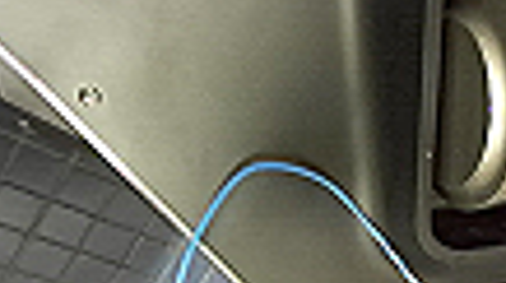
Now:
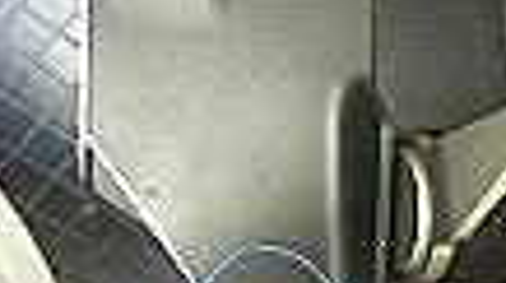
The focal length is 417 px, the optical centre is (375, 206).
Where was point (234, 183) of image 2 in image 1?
[210, 76]
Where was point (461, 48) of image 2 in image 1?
out of view
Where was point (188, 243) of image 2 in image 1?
[157, 169]
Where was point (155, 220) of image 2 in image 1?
[101, 138]
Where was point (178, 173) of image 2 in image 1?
[123, 66]
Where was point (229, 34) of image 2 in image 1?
out of view
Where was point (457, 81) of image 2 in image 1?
out of view
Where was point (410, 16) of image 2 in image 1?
out of view
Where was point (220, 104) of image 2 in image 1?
out of view
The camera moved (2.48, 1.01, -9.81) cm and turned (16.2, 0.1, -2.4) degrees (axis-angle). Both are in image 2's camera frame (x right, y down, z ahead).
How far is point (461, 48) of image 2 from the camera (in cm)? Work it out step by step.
Match in image 1: out of view, so can't triangulate
Depth by eye ≈ 45.1 cm
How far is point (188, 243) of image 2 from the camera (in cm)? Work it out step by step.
Match in image 1: (157, 169)
Lens distortion: small
With the camera's turn undone = (157, 169) rotated by (-16.2, -0.1, 2.4) degrees = (153, 279)
Parallax in y = 279 - 243 = 36 px
Pixels from centre = 279 - 206 = 73 px
Depth = (focal length × move down - pixels from centre × move ahead) / parallax = (417 × 1.01 - 73 × (-9.81)) / 36 = (421.17 - (-716.13)) / 36 = 1137.3 / 36 = 31.6 cm
